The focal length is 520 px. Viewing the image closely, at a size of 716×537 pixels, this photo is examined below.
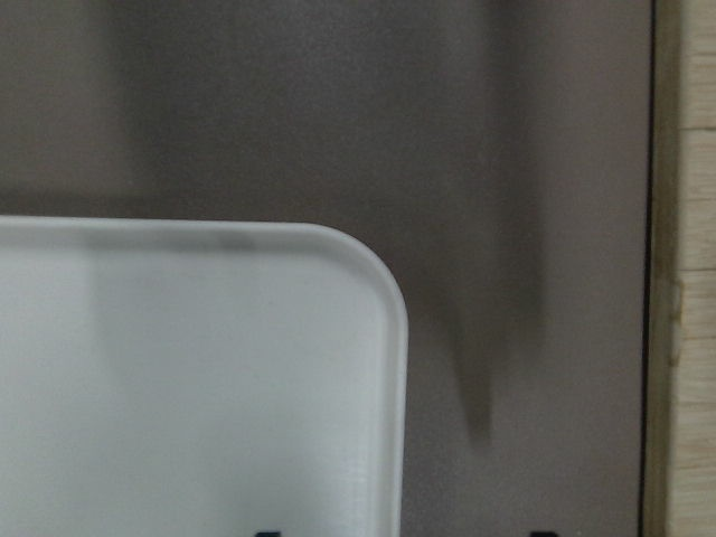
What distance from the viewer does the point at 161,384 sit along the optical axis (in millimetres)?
174

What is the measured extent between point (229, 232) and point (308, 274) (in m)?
0.029

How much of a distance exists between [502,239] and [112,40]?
0.467ft

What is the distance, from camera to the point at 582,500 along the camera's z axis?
0.617 ft

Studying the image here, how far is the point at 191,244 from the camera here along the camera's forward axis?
170 mm

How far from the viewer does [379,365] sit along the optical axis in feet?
0.585

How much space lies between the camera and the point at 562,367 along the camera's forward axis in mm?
183

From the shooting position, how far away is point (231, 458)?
0.178 m

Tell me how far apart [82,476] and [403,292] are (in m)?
0.125

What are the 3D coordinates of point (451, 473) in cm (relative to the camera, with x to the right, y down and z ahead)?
(3.3, 7.4, 18.4)

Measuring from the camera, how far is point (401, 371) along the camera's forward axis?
0.584ft

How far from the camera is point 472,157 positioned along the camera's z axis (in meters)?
0.174

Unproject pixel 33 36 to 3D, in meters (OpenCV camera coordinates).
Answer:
(-0.102, -0.072, 0.161)

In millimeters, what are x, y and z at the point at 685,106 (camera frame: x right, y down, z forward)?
(103, -50, 162)

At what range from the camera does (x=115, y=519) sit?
0.177m

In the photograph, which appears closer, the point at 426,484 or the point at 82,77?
the point at 82,77

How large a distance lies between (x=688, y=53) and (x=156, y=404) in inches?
8.10

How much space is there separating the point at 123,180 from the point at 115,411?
0.252 ft

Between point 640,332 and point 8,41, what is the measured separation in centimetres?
23.1

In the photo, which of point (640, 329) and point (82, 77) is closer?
point (82, 77)
